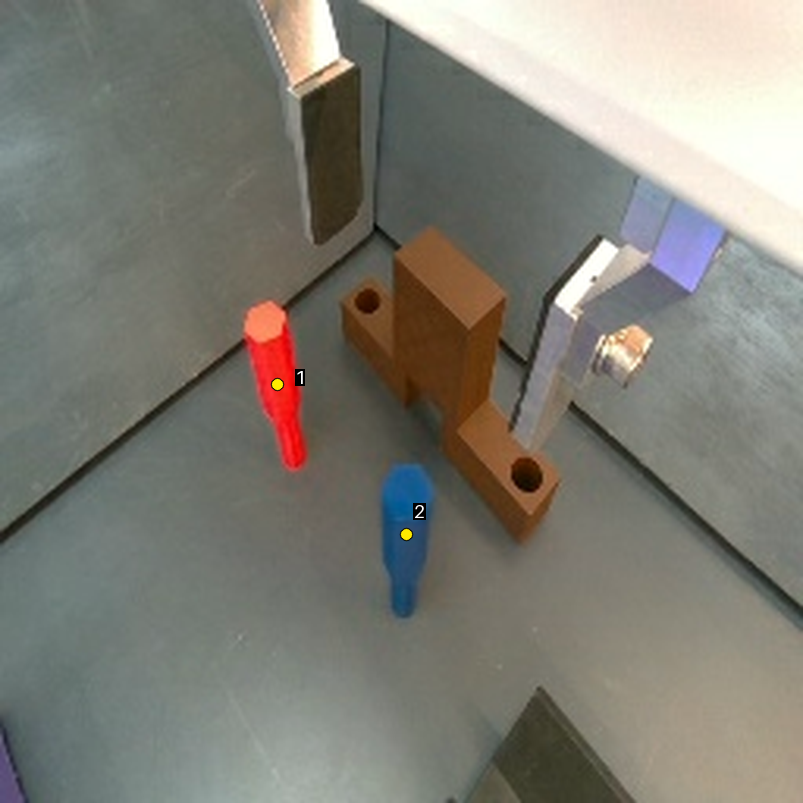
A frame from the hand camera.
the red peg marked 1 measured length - 0.10 metres.
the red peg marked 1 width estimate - 0.02 metres.
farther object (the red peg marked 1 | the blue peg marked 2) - The red peg.
